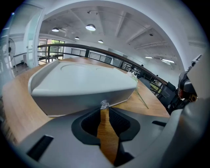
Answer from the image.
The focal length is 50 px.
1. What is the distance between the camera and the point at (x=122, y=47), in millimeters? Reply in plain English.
Measured from the camera, the point at (x=122, y=47) is 5024 millimeters away.
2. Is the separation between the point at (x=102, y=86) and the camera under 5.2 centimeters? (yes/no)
no
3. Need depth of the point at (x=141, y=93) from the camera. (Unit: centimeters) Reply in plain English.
The point at (x=141, y=93) has a depth from the camera of 31.9 centimeters.
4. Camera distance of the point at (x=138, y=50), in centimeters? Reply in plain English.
The distance between the lens and the point at (x=138, y=50) is 496.2 centimeters.
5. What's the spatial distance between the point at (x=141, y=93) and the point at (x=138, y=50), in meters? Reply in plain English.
A straight line from the point at (x=141, y=93) to the point at (x=138, y=50) would be 7.434 meters long.
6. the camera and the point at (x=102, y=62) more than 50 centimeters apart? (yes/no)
yes
